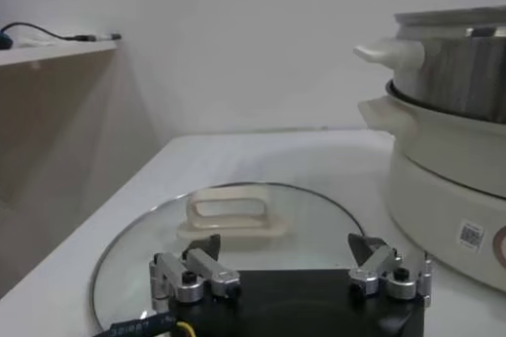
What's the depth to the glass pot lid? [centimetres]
32.3

